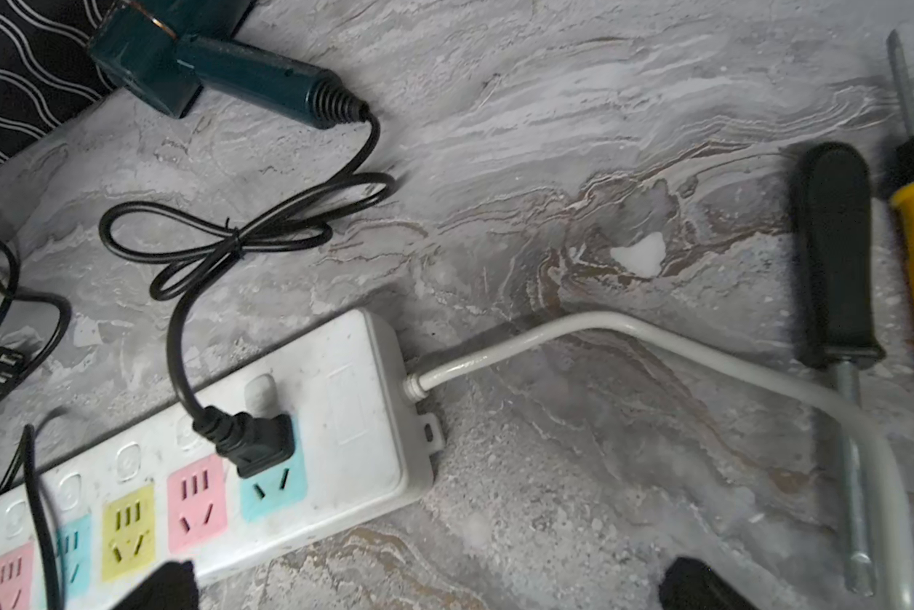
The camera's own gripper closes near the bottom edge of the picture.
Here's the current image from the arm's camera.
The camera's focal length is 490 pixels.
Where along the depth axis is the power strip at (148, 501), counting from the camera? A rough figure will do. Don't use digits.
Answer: Two hundred thirty-one millimetres
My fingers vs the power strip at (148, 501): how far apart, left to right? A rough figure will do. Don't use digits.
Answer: Left by one hundred forty-one millimetres
